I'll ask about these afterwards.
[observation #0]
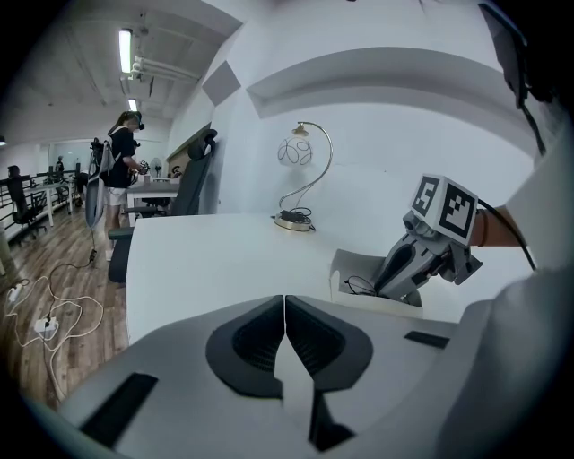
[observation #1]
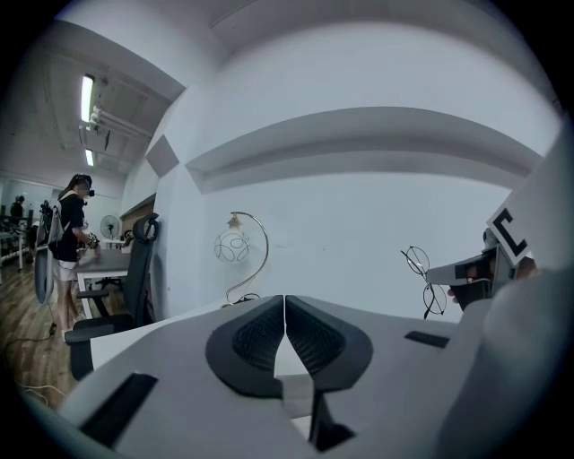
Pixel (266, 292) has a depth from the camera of 53.5 centimetres.
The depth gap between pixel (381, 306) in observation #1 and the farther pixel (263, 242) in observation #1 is 19.6 centimetres.
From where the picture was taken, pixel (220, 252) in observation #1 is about 41.1 centimetres away.
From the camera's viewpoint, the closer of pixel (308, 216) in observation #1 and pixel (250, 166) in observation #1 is pixel (308, 216) in observation #1.
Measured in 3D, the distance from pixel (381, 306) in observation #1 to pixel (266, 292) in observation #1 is 43.7 centimetres.
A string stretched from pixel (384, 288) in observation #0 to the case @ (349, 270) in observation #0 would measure 7.2 centimetres.
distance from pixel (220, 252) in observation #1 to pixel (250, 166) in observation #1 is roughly 44.3 centimetres
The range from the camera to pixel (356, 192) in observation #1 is 42.9 centimetres.
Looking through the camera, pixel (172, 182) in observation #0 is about 149.4 centimetres away.
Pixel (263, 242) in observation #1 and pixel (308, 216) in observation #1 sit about 21.5 centimetres from each other.
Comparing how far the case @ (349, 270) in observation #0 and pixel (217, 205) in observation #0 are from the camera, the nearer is the case @ (349, 270) in observation #0.
